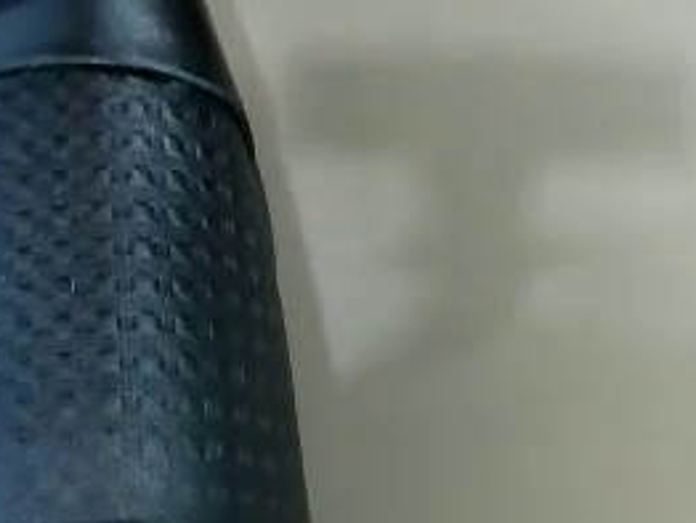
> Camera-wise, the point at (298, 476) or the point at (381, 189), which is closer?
The point at (298, 476).
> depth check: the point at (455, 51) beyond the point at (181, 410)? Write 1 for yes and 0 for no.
1
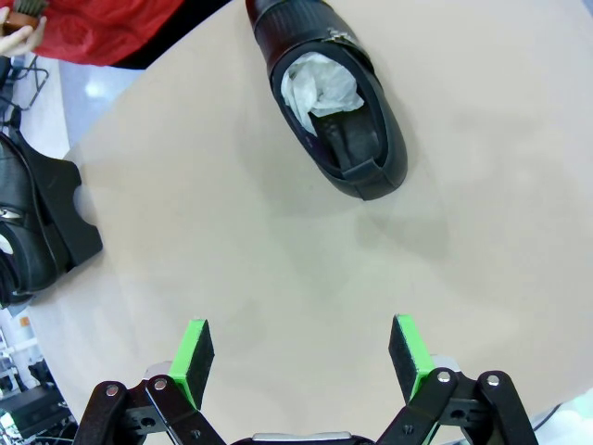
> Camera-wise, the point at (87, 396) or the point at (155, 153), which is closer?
The point at (155, 153).
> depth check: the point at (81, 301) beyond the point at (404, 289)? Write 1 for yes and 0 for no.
1
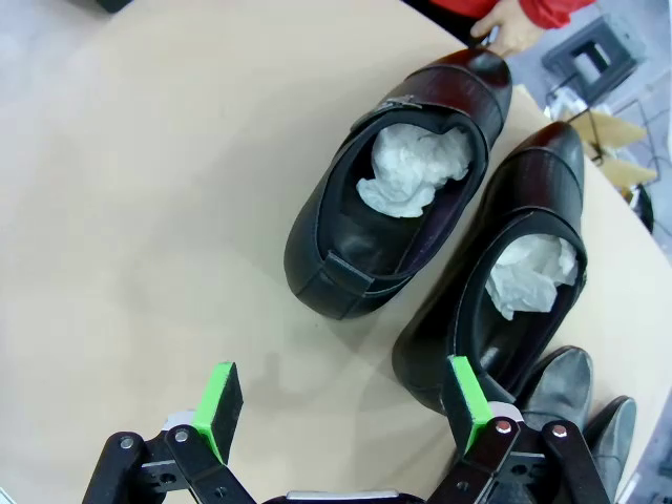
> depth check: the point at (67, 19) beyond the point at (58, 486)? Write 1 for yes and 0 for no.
1
